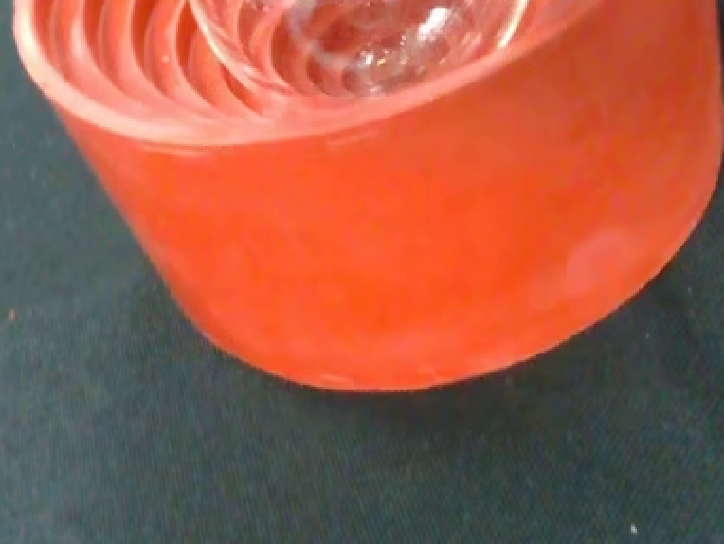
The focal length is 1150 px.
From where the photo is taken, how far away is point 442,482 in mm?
152

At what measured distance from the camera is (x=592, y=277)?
0.15 meters

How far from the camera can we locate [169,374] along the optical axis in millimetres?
176

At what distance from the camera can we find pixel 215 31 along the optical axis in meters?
0.16

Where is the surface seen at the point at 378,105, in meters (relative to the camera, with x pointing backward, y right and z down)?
(-0.128, 0.002, -0.018)

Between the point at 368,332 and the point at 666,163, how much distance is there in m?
0.04

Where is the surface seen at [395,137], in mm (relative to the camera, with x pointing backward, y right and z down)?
(-128, 4, -15)

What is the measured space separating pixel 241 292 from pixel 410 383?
1.08 inches

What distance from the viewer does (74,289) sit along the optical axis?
0.19 m

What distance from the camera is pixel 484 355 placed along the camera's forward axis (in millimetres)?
157

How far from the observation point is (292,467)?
0.523ft

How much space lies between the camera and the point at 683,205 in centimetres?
16.1

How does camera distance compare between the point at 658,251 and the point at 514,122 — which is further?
the point at 658,251

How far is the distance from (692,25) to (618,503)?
0.196 feet

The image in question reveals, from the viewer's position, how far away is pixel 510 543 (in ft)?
0.47

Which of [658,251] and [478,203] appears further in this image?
[658,251]

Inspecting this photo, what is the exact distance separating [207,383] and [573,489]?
2.26 inches

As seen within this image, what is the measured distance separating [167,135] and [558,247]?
0.167 feet

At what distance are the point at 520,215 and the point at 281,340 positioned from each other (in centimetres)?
3.9

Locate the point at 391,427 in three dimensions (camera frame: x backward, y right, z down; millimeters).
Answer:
(-159, 4, 21)
